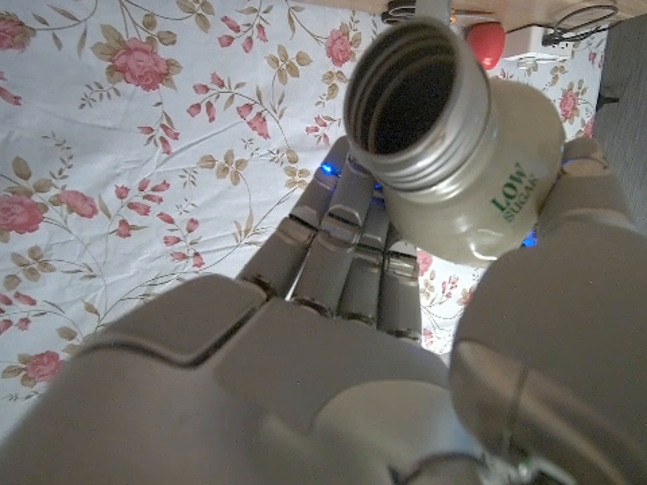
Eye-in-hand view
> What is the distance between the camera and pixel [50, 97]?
Roughly 41.5 cm
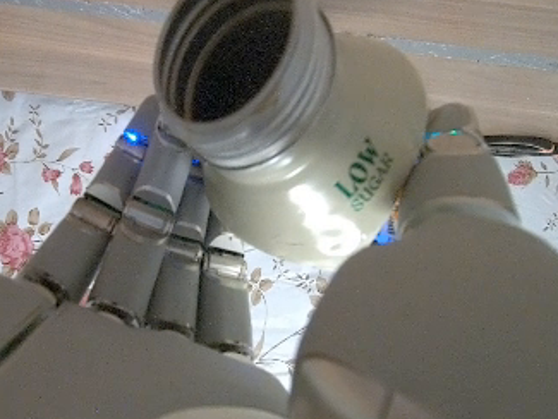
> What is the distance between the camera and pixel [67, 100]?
Roughly 47.3 cm
